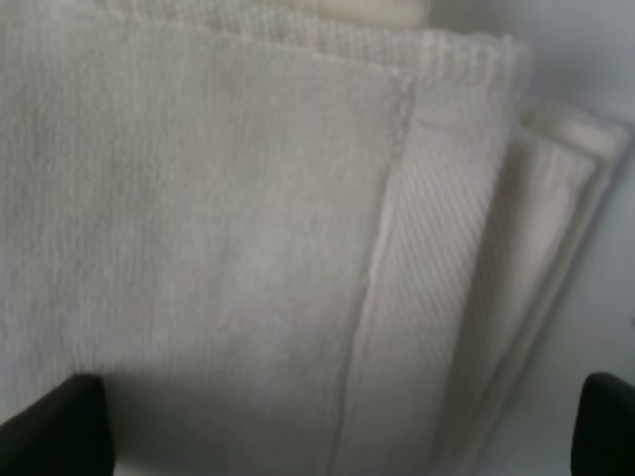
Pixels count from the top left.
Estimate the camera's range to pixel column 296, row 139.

0.11 metres

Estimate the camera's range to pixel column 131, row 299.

0.12 metres

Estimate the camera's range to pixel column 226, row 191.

0.11 metres

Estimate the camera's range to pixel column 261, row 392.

0.13 metres

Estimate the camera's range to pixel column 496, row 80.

0.10 metres

